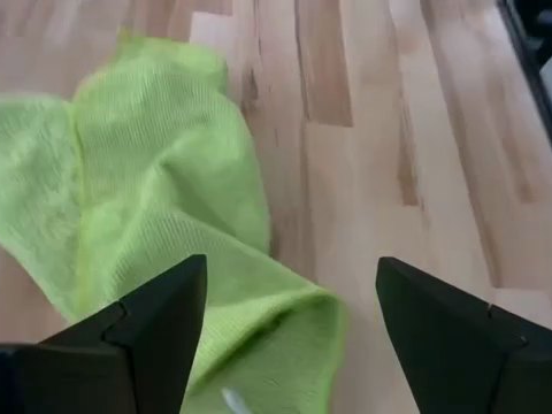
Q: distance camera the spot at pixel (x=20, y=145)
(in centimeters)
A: around 21.6 cm
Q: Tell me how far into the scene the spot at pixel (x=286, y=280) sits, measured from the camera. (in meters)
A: around 0.210 m
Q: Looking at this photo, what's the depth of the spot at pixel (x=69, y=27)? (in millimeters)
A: around 276 mm
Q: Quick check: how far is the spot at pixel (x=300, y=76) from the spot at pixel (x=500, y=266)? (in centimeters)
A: around 20.6 cm
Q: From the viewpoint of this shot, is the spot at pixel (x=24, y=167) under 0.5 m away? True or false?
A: true
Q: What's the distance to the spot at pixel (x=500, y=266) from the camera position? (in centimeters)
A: around 26.4 cm
